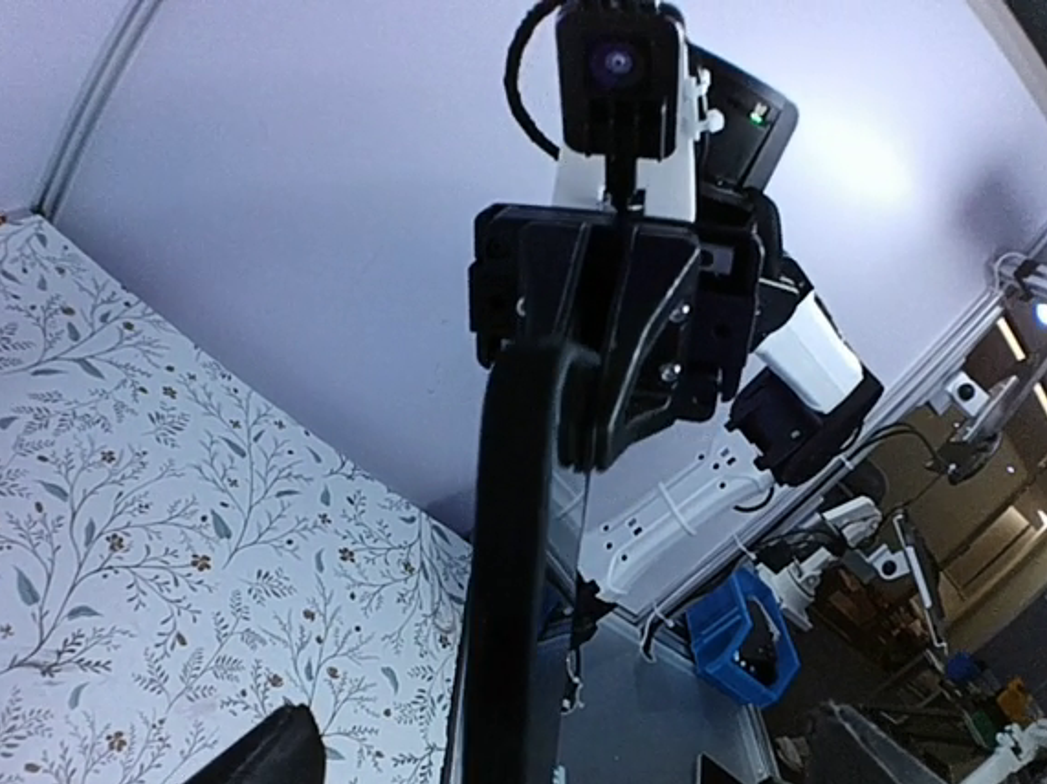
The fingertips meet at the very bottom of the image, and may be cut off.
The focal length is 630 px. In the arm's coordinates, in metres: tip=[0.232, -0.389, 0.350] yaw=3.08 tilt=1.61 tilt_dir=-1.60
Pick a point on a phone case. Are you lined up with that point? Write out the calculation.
Phone case: at (512, 605)
Where the gripper would land if lowered vertically: (517, 778)
Error right in the picture ≈ -0.021 m
Error up in the picture ≈ 0.010 m
Picture right, in the arm's axes = (cos(yaw), sin(yaw)) = (cos(3.08), sin(3.08)) = (-0.998, 0.062)
Picture up, in the arm's axes = (-sin(yaw), cos(yaw)) = (-0.062, -0.998)
Move = error right * picture right + error up * picture up = -0.021 * (-0.998, 0.062) + 0.010 * (-0.062, -0.998) = (0.020, -0.011) m
Goal = tip + move = (0.232, -0.389) + (0.020, -0.011) = (0.252, -0.400) m
Distance to move = sqrt(0.020^2 + (-0.011)^2) = 0.023 m
Lined up (within 0.02 m)? 0.023 >= 0.02, so no
